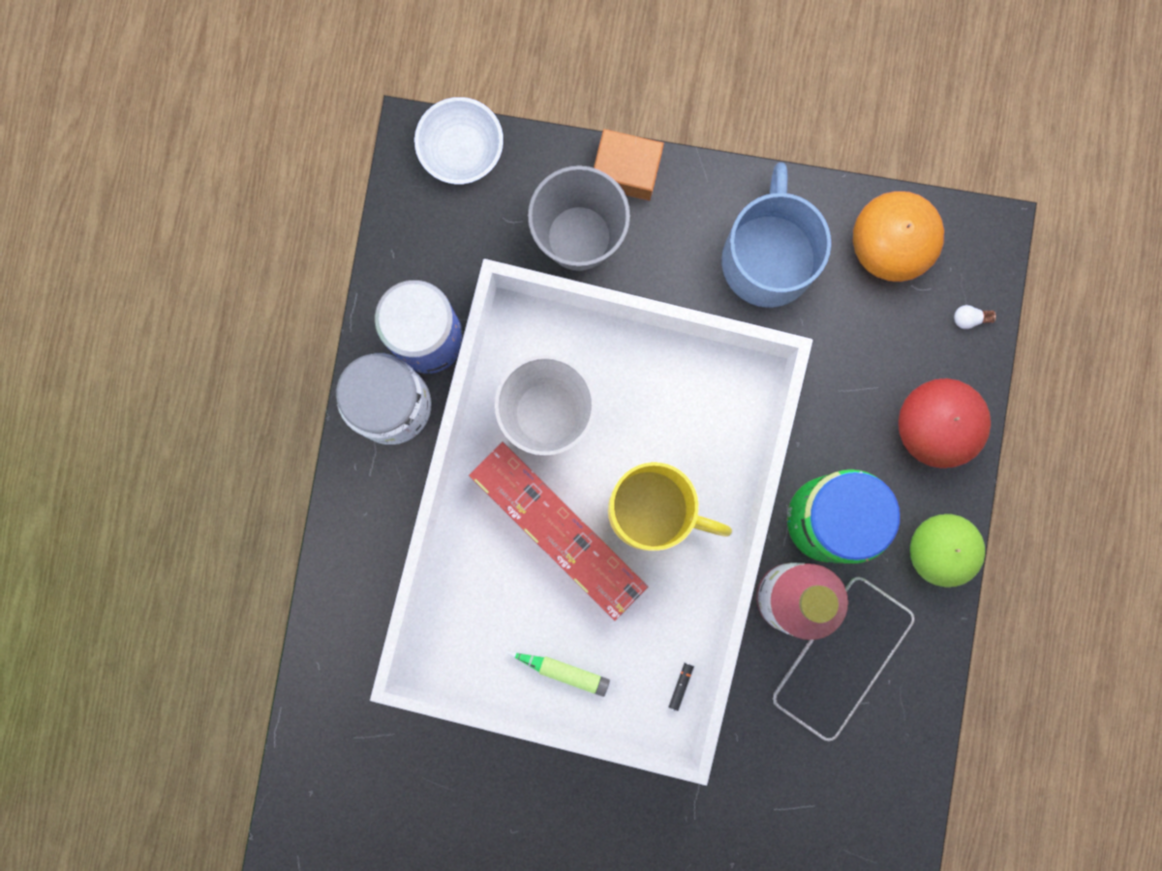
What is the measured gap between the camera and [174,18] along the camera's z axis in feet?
6.980

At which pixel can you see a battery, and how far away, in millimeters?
(681, 686), 1290 millimeters

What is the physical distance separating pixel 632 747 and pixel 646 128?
1.121 m

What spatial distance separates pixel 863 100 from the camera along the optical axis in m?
2.117

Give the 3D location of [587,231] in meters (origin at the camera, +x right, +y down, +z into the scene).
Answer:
(0.006, -0.192, 1.334)

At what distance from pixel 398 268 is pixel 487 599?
322 mm

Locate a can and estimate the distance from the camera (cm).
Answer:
(419, 326), 120.7 cm

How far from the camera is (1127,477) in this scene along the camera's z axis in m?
2.071

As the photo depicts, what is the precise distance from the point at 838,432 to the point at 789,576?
0.188m

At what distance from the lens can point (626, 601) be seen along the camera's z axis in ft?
4.162

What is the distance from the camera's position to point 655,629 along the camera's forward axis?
1304 millimetres

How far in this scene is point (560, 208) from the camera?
132.3 centimetres

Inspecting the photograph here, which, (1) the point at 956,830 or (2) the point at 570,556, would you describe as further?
(1) the point at 956,830

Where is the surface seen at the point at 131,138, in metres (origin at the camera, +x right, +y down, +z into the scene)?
(-0.671, -0.443, 2.113)

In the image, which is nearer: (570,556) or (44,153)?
(570,556)

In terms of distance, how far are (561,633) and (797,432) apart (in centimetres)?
28.9

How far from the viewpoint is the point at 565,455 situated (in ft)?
4.323

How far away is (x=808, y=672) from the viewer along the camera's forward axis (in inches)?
51.03

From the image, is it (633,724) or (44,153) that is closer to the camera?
(633,724)
